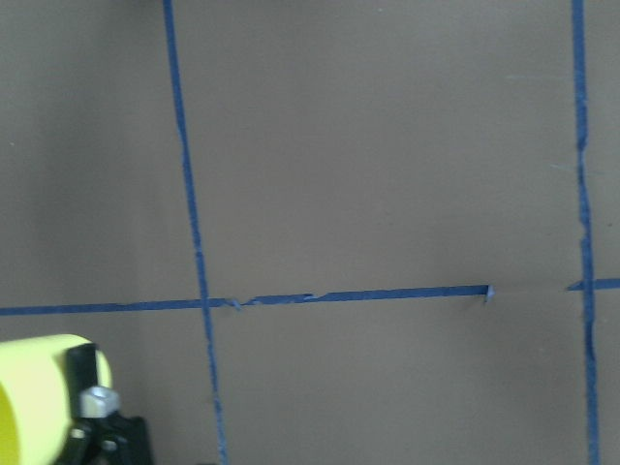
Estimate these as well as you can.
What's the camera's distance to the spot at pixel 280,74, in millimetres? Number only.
464
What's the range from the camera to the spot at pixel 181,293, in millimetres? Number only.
507
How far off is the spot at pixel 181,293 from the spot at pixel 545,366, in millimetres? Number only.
392
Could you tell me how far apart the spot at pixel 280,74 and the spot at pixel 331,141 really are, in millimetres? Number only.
88
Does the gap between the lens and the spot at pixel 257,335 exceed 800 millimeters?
No
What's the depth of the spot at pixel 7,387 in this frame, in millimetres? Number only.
222
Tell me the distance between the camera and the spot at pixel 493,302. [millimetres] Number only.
452
